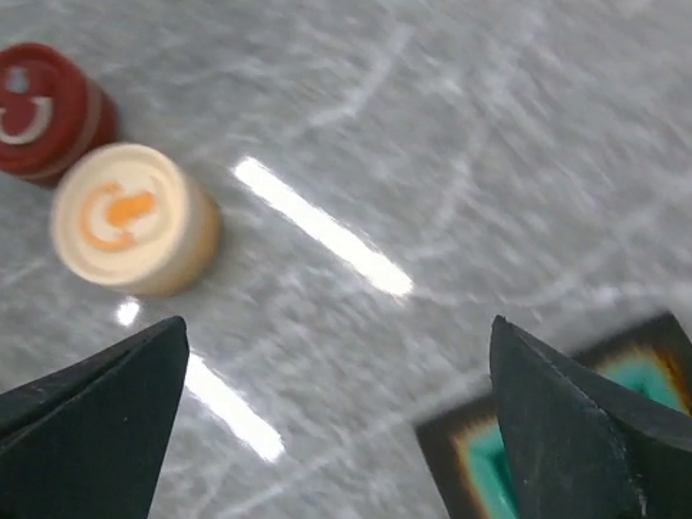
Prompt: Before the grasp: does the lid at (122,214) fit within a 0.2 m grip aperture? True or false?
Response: true

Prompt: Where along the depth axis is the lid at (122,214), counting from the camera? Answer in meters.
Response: 0.440 m

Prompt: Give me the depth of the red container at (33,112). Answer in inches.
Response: 18.8 in

